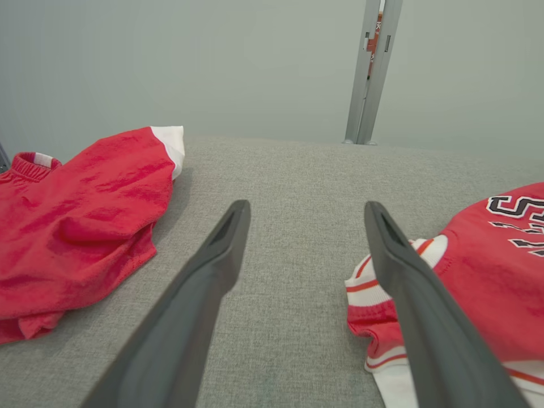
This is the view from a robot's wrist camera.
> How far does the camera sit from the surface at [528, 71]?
approximately 58.5 centimeters
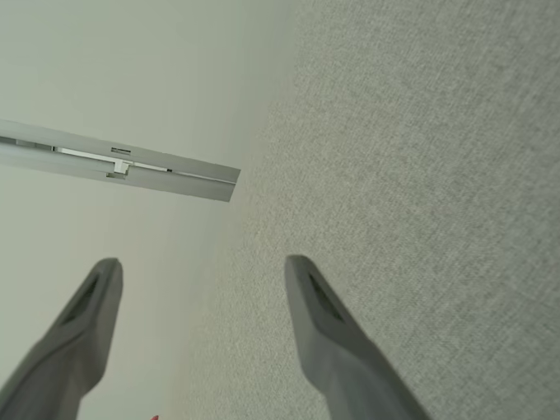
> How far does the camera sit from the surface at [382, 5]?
approximately 24.8 centimeters
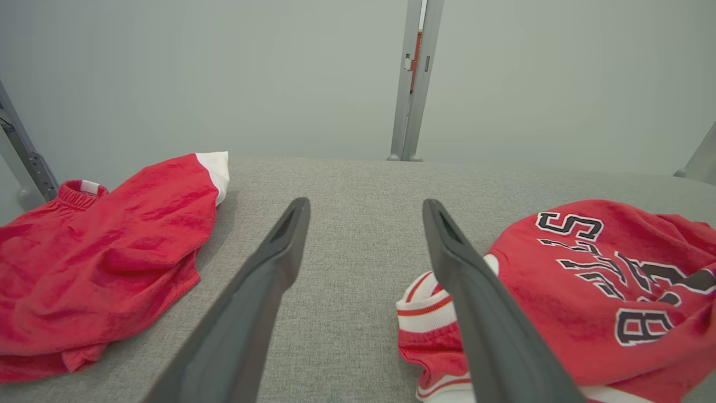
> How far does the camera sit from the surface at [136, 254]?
approximately 19.5 centimeters
